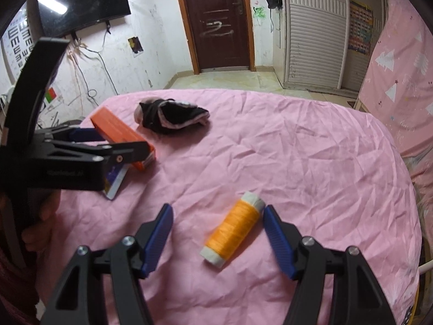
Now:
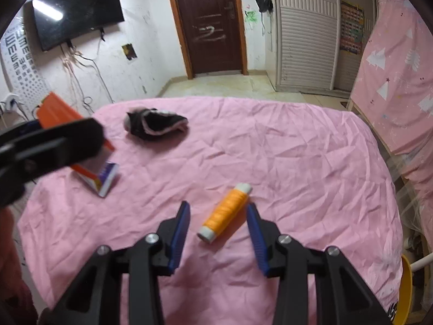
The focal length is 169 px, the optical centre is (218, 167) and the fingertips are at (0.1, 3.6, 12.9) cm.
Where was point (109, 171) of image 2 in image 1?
[118, 170]
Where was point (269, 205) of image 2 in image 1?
[308, 212]
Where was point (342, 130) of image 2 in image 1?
[369, 132]
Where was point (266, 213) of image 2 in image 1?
[305, 221]
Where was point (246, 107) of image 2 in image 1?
[271, 102]
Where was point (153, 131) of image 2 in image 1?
[172, 124]
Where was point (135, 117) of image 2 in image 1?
[148, 108]
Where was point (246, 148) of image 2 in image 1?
[277, 147]
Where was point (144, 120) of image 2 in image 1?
[160, 111]
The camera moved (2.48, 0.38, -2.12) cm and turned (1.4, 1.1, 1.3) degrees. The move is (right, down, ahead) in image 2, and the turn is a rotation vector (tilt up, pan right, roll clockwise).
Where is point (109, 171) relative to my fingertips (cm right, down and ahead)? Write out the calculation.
Match in image 1: (118, 170)
Lens distortion: too large to triangulate
Depth ≈ 17.4 cm
Right of the camera ≈ -13.2 cm
Down from the camera ≈ 0.5 cm
From the fingertips = (right, down, depth) − fingertips = (-13.2, 0.5, 17.4) − (0.1, 3.6, 12.9) = (-13.3, -3.1, 4.5) cm
Between the fingers? no
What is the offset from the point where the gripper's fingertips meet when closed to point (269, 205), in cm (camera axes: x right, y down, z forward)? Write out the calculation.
Match in image 1: (308, 212)
Lens distortion: too large to triangulate
Depth ≈ 13.7 cm
Right of the camera ≈ 4.4 cm
Down from the camera ≈ 3.2 cm
From the fingertips = (right, down, depth) − fingertips = (4.4, 3.2, 13.7) − (0.1, 3.6, 12.9) = (4.3, -0.4, 0.8) cm
Between the fingers? maybe
